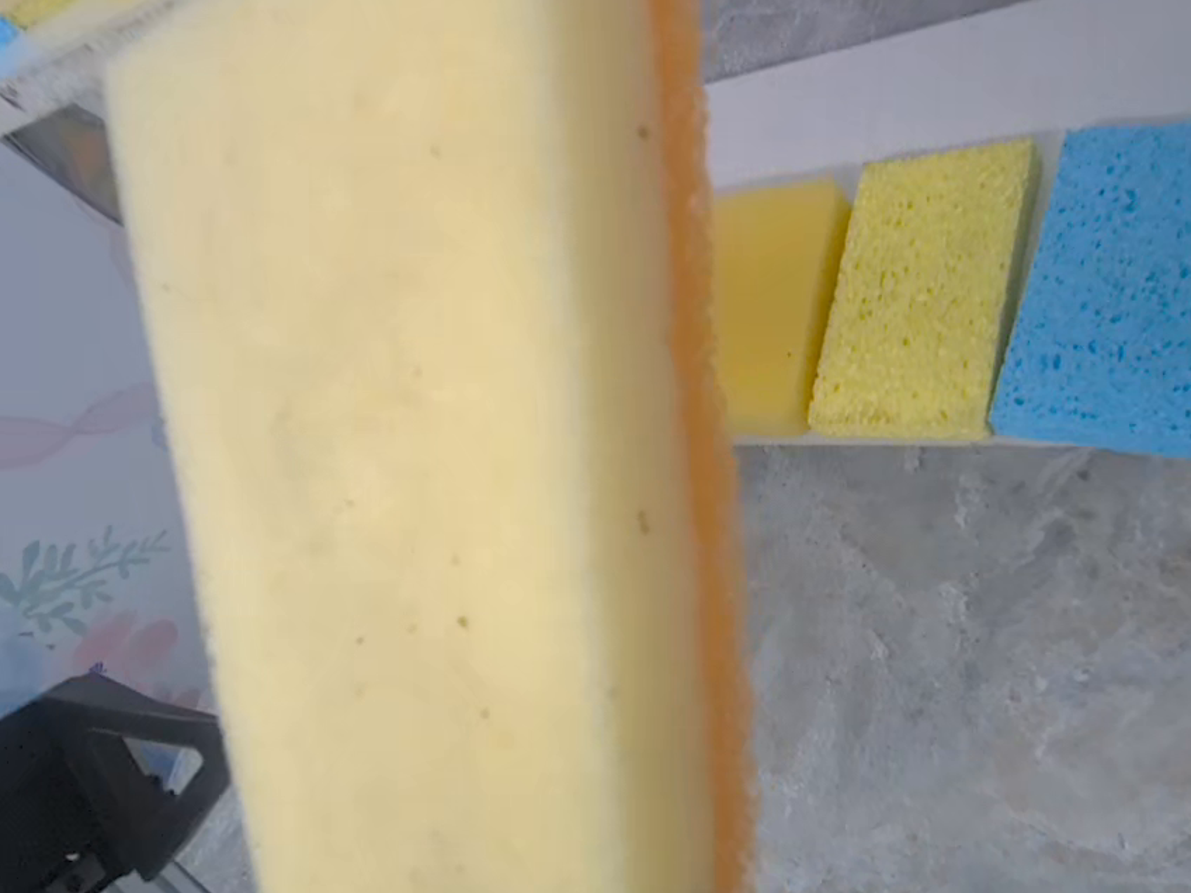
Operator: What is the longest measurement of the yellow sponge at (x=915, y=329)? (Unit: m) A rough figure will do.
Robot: About 0.12 meters
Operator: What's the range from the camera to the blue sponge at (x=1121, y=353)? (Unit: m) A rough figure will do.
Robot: About 0.34 meters
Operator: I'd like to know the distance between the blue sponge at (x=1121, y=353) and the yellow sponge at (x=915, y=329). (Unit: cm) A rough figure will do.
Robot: About 8 centimeters
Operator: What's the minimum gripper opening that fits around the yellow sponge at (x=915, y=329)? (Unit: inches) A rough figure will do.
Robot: About 3 inches
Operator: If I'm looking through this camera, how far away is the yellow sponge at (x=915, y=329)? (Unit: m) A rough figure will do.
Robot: About 0.40 meters
